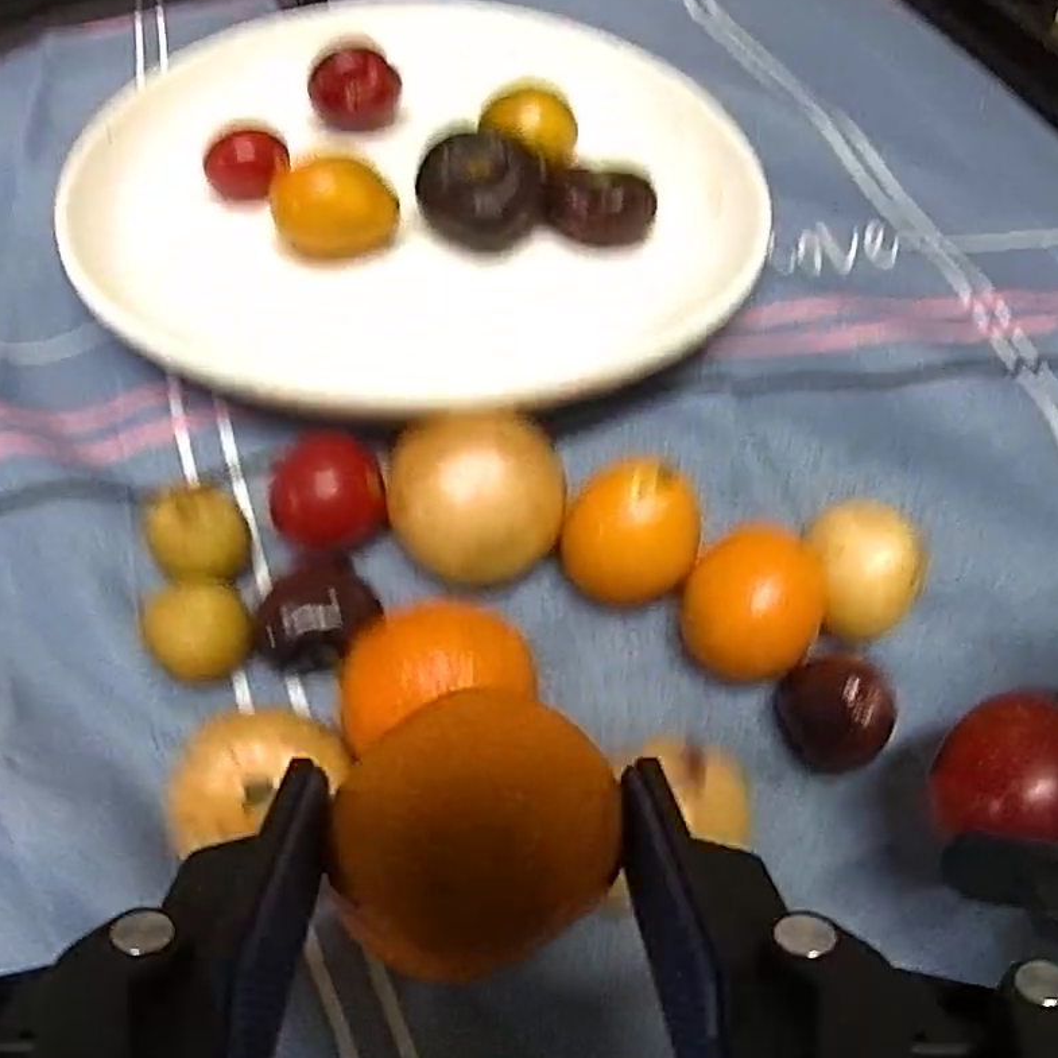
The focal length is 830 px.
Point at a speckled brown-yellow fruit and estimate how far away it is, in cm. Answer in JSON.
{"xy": [473, 826], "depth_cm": 10.4}
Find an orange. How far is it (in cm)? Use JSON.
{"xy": [429, 650], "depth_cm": 17.3}
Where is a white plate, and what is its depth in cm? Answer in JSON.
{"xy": [414, 328], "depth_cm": 25.8}
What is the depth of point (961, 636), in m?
0.221
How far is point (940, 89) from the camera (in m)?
0.383
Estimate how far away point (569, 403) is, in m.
0.252
